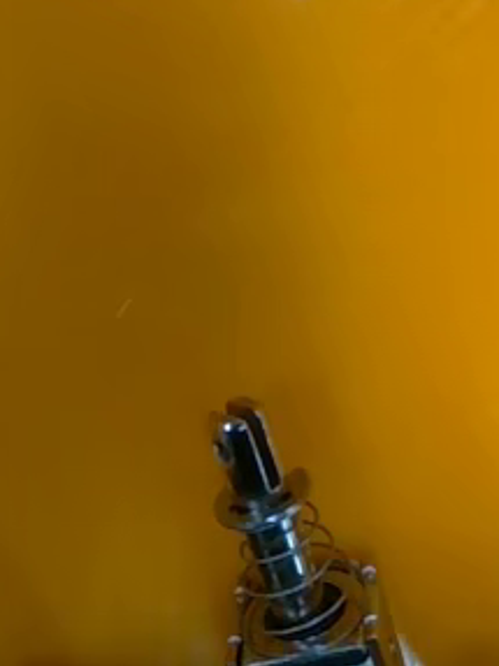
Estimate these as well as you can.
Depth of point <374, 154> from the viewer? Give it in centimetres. 8.5cm
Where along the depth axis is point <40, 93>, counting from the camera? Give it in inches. 3.1in
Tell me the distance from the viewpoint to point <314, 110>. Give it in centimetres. 8.3cm
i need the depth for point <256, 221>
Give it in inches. 3.4in
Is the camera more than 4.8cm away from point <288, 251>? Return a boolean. true
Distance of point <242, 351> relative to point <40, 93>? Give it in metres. 0.031m
